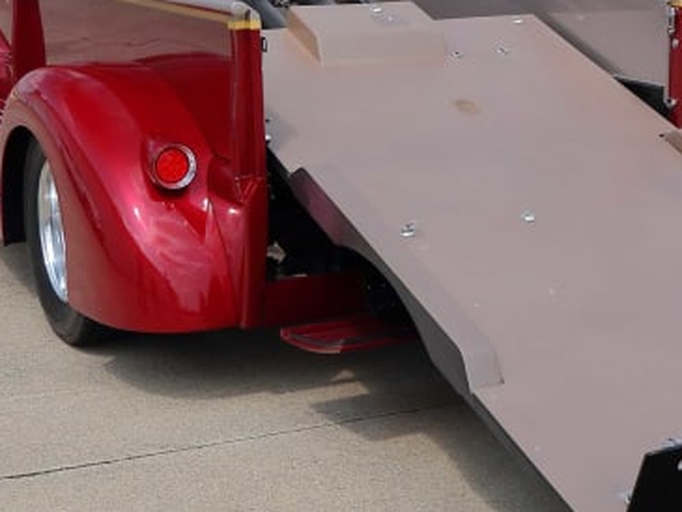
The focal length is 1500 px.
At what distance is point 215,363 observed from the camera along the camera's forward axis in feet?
16.3

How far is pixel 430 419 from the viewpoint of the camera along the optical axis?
175 inches

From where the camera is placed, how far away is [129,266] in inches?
174

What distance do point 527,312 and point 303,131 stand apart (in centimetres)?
100

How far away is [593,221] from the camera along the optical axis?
14.0ft

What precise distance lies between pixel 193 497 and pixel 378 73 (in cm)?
159

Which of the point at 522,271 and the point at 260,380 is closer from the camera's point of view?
the point at 522,271

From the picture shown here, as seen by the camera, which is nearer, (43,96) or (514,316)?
(514,316)

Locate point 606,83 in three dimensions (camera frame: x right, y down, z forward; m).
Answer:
(0.90, -0.59, 5.00)

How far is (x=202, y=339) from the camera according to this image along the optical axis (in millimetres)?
5192

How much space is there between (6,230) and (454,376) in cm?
237

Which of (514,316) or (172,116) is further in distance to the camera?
(172,116)

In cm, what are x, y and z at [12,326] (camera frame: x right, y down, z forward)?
(-114, 24, 544)

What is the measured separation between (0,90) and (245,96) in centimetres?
295

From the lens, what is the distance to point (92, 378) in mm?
4876

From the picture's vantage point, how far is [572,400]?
360cm

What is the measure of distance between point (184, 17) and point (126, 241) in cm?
68

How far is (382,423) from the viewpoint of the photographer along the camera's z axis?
4431mm

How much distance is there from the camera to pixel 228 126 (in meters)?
4.35

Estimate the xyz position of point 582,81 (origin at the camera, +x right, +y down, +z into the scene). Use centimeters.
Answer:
(81, -59, 499)

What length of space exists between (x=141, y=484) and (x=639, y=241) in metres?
1.52
